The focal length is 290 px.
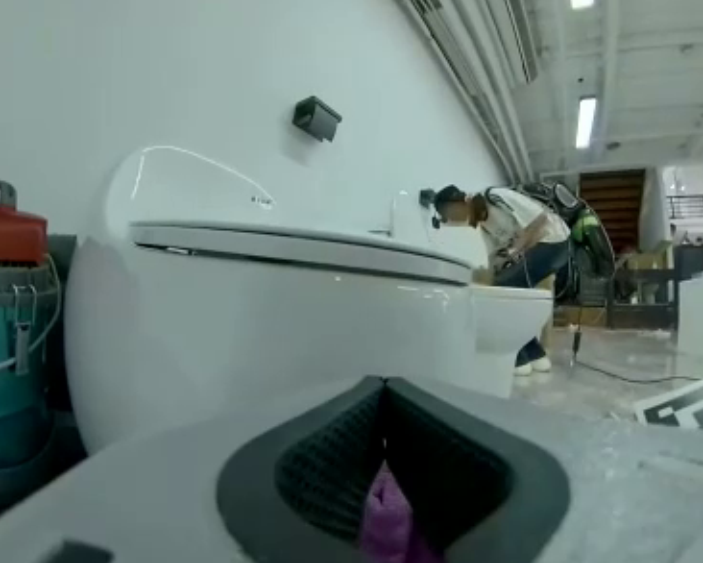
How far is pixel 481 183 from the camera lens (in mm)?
3168

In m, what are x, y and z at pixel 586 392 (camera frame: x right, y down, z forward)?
(0.989, 0.519, 1.002)

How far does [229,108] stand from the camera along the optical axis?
0.839 metres

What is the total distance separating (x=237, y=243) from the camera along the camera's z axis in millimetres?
179

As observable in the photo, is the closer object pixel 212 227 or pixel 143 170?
pixel 212 227

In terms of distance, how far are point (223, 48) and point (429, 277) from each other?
1.087 metres

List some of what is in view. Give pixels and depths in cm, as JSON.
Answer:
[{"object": "toilet", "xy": [285, 310], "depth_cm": 17.7}]

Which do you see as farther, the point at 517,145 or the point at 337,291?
the point at 517,145

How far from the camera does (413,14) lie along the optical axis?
161.9 cm

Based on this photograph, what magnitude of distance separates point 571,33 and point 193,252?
3495 millimetres

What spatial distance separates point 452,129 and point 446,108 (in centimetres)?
20.9

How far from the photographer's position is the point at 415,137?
6.000ft

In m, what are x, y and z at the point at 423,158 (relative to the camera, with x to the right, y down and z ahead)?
(0.517, -0.890, 1.929)

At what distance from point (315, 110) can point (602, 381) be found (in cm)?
181.3

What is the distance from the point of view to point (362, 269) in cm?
18.4

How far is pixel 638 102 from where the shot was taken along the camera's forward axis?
2184mm

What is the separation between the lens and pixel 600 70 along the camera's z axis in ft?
6.425
